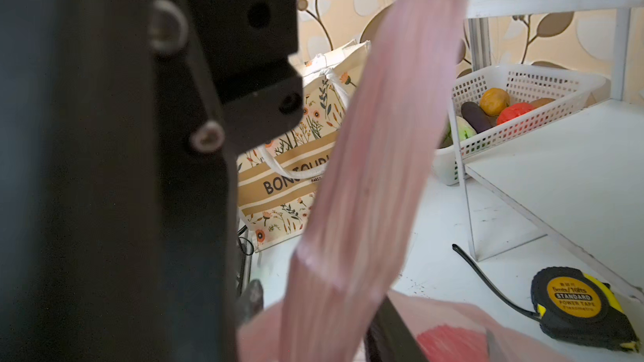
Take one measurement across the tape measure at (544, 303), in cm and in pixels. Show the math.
True size ≈ 6.3 cm
Edge pixels: (540, 325), (551, 267)
Size in pixels = √((551 − 540)² + (325 − 267)²) = 59 px
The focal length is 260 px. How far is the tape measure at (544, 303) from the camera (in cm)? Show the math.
Distance from the camera = focal length × true size / size in pixels = 260 × 6.3 / 59 = 27.8 cm
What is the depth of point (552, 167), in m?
0.267
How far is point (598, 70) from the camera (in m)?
0.482
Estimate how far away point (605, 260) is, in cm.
18.4
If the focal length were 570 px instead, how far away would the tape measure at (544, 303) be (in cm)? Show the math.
Distance from the camera = focal length × true size / size in pixels = 570 × 6.3 / 59 = 60.9 cm
